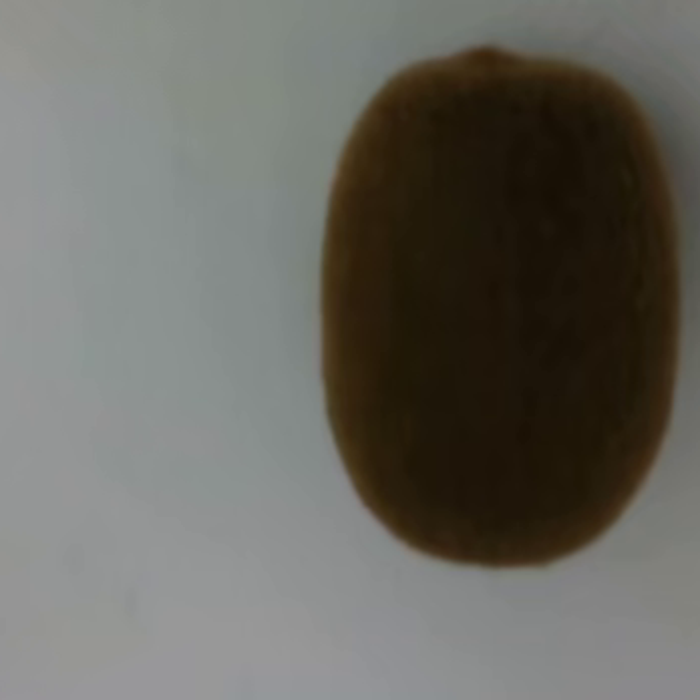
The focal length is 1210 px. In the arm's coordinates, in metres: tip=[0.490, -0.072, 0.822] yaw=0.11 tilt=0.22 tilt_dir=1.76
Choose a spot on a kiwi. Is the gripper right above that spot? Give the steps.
Kiwi: at (501, 258)
Spot straight below the gripper: (388, 369)
Error right in the image ≈ 0.016 m
Error up in the image ≈ 0.016 m
Image right, in the arm's axes = (cos(yaw), sin(yaw)) = (cos(0.11), sin(0.11)) = (0.994, 0.110)
Image up, in the arm's axes = (-sin(yaw), cos(yaw)) = (-0.110, 0.994)
Move = error right * image right + error up * image up = 0.016 * (0.994, 0.110) + 0.016 * (-0.110, 0.994) = (0.014, 0.018) m
New position = tip + move = (0.490, -0.072) + (0.014, 0.018) = (0.504, -0.054) m
Distance to move = sqrt(0.014^2 + 0.018^2) = 0.023 m
Lined up (within 0.02 m)? 0.023 >= 0.02, so no
